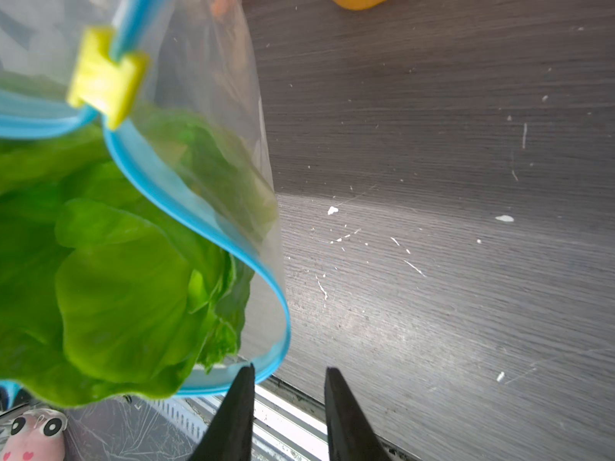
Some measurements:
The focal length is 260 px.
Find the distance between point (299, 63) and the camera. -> 26.1cm
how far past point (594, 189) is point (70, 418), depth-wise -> 35.3cm
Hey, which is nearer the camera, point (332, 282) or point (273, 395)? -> point (332, 282)
